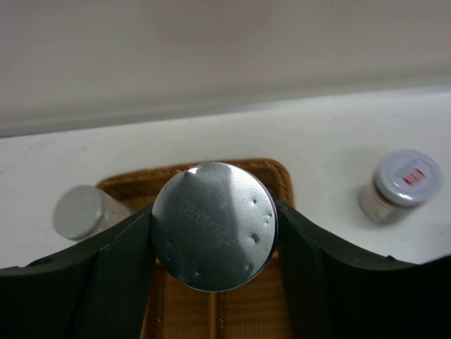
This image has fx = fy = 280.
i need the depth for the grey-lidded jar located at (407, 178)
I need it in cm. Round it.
The grey-lidded jar located at (407, 178) is at a depth of 29cm.

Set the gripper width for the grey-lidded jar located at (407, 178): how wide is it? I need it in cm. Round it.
From the image, the width of the grey-lidded jar located at (407, 178) is estimated at 6cm.

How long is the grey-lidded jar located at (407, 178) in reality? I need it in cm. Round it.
The real-world length of the grey-lidded jar located at (407, 178) comes to approximately 11cm.

